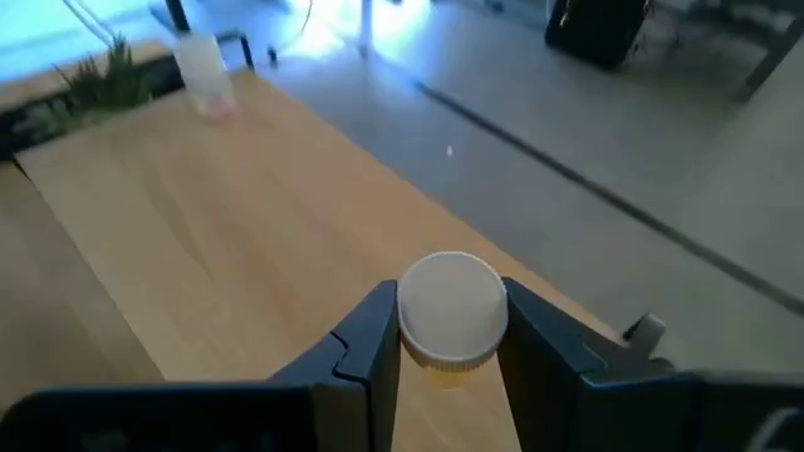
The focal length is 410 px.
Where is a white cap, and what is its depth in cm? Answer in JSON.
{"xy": [452, 308], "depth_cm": 9.0}
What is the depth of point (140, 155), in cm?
30.5
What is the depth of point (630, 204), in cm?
164.6
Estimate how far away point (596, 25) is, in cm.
225.5
